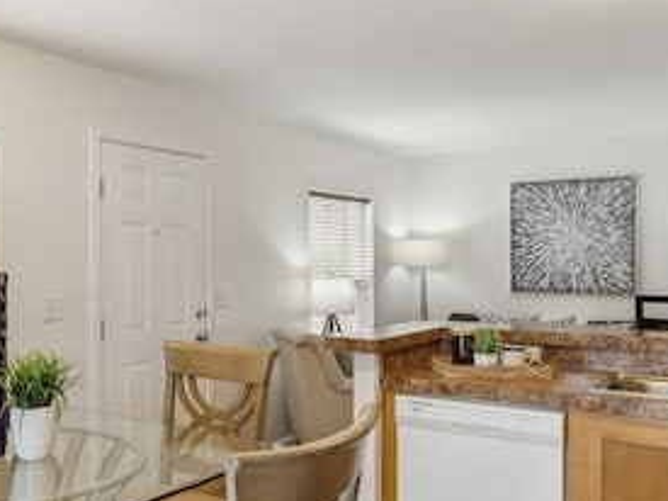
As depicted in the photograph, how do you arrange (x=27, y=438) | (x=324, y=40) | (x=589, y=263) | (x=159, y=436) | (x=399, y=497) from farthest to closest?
(x=589, y=263), (x=324, y=40), (x=399, y=497), (x=159, y=436), (x=27, y=438)

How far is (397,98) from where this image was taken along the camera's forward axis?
4.49 metres

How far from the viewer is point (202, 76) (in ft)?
12.2

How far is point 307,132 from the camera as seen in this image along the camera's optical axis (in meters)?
5.24

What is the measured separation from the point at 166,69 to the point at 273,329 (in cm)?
190

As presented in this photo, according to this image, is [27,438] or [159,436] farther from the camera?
[159,436]

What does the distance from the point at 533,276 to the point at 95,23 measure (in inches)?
180

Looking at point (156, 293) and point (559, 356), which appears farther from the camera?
point (156, 293)

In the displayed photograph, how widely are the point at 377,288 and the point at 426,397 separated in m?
3.58

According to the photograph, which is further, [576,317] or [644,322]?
[576,317]

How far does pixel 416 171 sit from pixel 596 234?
1640 mm

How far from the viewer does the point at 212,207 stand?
165 inches

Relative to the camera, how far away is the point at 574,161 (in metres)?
6.30

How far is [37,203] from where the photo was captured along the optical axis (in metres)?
3.04

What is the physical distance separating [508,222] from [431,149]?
93cm

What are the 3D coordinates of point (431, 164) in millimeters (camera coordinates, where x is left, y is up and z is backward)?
(-845, 809, -6851)

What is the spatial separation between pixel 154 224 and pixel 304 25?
1.38 metres

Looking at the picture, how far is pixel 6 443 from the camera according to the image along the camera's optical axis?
6.14 feet

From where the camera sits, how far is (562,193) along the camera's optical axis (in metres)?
6.31

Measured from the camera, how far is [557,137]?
20.1 feet

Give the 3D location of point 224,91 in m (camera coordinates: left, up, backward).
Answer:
(0.67, 0.94, -4.05)

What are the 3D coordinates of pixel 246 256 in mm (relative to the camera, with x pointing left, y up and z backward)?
(598, -42, -4514)

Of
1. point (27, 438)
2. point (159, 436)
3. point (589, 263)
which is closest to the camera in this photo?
point (27, 438)
